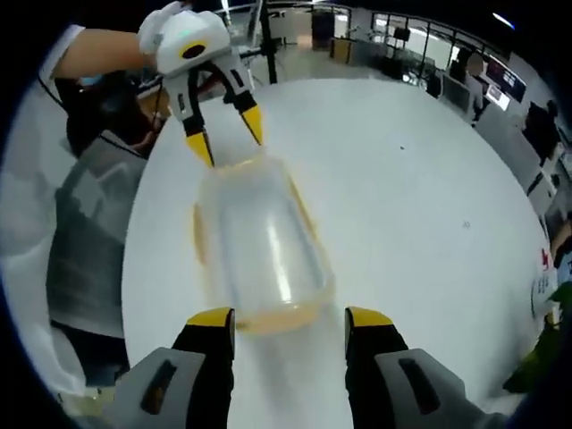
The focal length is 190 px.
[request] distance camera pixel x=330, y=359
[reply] It's 16 centimeters away.
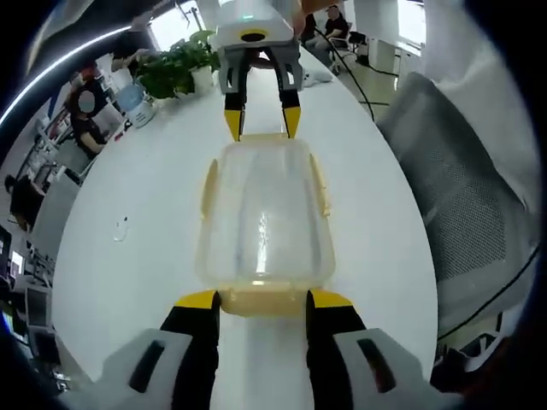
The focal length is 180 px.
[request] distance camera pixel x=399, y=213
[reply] It's 23 centimeters away.
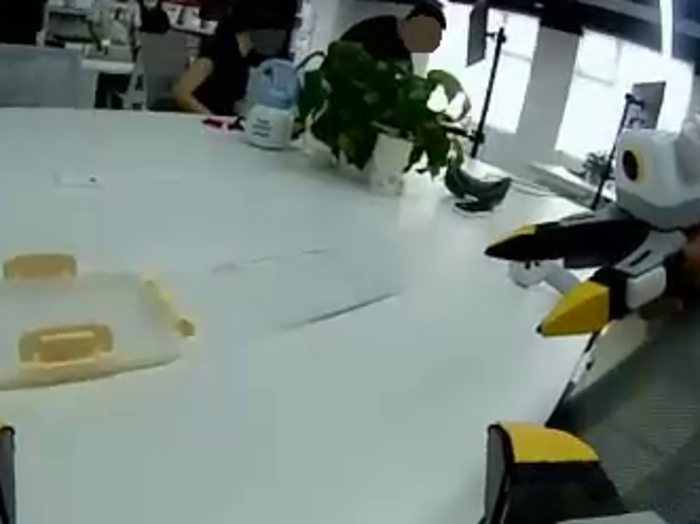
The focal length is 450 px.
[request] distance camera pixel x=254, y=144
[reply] It's 101 centimeters away.
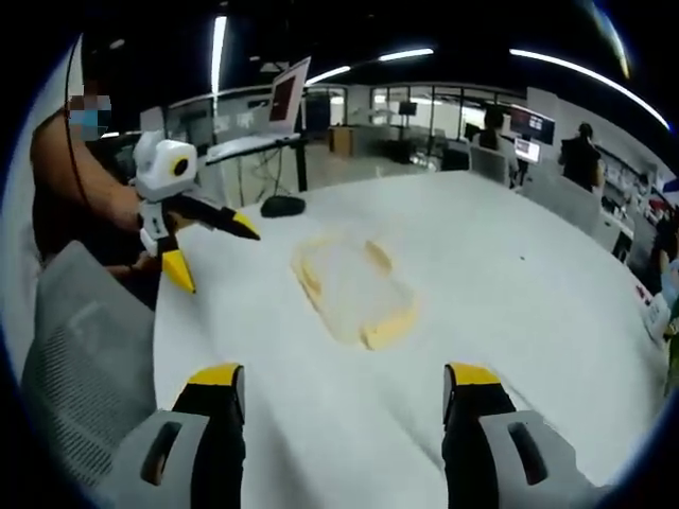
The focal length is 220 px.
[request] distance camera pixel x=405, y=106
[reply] It's 374 centimeters away.
